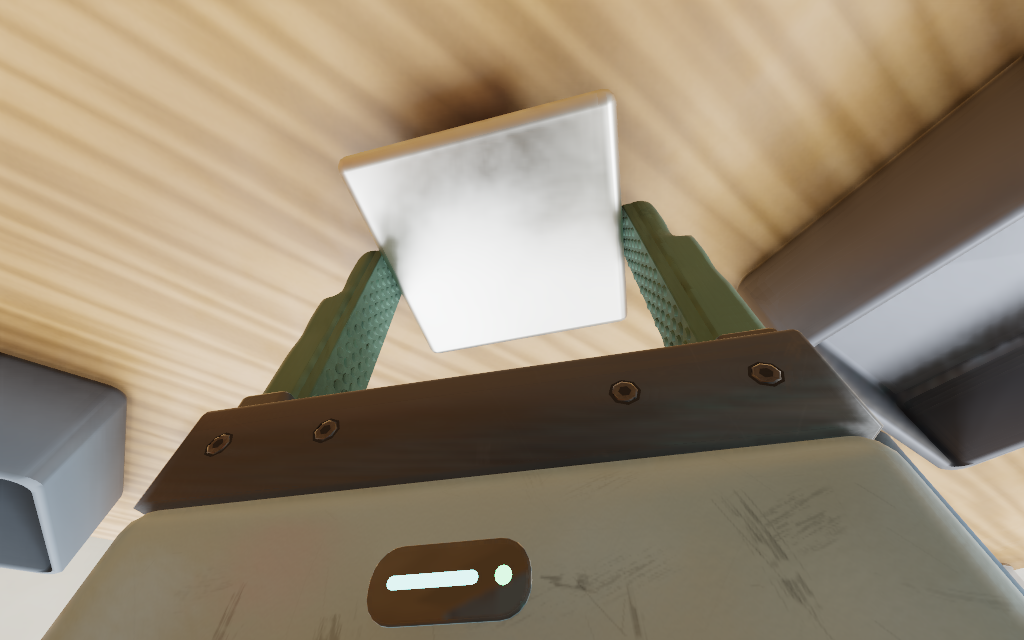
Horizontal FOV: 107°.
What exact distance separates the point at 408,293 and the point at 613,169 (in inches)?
3.48

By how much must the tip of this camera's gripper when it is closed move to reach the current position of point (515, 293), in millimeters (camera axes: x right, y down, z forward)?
(4, 17, 4)

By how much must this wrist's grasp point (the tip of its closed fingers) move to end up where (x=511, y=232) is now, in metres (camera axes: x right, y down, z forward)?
(0.003, -0.004, -0.014)

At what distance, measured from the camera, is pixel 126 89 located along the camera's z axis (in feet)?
0.437

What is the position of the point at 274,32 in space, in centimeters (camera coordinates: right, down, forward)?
(-7.6, -9.2, 12.3)

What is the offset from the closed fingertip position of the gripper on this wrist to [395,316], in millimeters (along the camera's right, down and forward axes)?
(-57, 26, 48)

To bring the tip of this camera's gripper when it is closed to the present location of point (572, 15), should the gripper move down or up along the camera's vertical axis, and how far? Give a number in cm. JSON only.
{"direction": "up", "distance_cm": 6.9}

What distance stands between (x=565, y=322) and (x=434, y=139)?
8.6cm

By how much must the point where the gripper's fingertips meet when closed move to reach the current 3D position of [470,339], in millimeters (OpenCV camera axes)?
(-15, 36, 20)

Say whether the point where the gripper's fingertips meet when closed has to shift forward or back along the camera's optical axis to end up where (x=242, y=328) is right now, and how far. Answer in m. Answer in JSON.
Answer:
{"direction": "forward", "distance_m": 0.053}

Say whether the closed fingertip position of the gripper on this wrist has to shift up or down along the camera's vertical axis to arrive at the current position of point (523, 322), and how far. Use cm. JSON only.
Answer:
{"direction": "down", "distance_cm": 2.8}

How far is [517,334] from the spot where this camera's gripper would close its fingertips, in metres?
0.039

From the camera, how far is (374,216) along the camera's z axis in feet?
0.435

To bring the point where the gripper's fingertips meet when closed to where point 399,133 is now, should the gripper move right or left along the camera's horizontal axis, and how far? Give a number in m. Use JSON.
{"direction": "left", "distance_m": 0.039}

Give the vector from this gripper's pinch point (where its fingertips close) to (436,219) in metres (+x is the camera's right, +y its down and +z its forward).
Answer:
(-0.023, -0.008, -0.017)

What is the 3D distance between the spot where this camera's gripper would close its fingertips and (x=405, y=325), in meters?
0.081

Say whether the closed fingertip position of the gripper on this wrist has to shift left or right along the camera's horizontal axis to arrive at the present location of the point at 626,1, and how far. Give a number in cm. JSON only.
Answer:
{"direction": "right", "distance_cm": 3.9}

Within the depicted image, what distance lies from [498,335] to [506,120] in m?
0.086

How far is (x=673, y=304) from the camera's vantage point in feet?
0.313

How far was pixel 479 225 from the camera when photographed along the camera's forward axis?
0.442ft
